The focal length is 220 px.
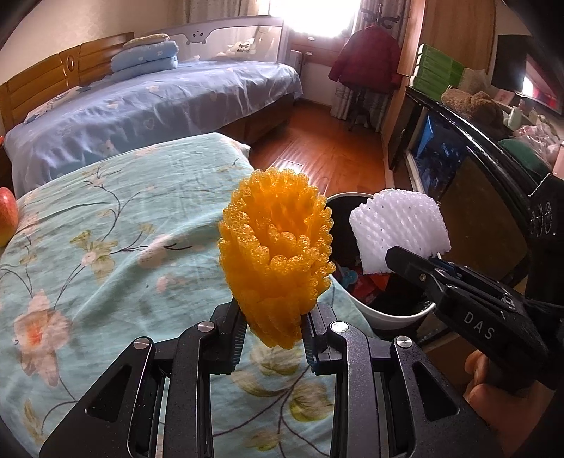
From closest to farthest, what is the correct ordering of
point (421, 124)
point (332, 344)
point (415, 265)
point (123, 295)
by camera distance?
point (332, 344) < point (415, 265) < point (123, 295) < point (421, 124)

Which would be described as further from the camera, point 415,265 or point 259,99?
point 259,99

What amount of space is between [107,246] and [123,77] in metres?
1.70

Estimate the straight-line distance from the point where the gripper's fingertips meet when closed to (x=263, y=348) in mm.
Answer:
48

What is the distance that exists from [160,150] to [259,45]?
5.701 ft

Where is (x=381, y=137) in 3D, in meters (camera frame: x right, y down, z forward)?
(1.105, -0.942, 1.843)

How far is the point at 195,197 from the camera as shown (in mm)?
238

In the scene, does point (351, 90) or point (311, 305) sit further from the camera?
point (351, 90)

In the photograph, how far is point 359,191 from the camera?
114.9 centimetres

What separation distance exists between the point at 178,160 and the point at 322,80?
2.42m

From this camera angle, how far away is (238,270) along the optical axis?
72 mm

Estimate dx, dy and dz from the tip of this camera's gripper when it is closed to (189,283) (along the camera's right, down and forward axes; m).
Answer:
(-0.068, 0.008, 0.037)

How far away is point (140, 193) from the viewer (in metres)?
0.24

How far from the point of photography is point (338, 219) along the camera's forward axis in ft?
1.02

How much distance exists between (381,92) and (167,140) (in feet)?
6.17

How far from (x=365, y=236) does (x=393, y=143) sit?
1346 mm

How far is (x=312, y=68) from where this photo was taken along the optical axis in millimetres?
1913

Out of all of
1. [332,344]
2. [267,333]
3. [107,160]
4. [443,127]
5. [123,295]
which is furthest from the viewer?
[443,127]

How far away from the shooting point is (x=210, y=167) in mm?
281

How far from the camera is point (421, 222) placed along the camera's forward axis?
5.18 inches

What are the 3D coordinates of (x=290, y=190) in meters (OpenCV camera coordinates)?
(0.008, -0.016, 0.082)

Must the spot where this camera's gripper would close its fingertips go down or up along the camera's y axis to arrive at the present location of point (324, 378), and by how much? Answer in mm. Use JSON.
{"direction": "down", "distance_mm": 66}

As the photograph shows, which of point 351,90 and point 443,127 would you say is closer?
point 443,127

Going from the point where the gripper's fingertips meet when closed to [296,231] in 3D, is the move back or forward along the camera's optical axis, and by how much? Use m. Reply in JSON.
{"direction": "back", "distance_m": 0.048}

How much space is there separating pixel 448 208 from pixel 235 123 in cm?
91.3

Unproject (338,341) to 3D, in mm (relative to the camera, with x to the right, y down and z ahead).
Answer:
(25, 41, 71)

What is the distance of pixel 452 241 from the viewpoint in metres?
0.36
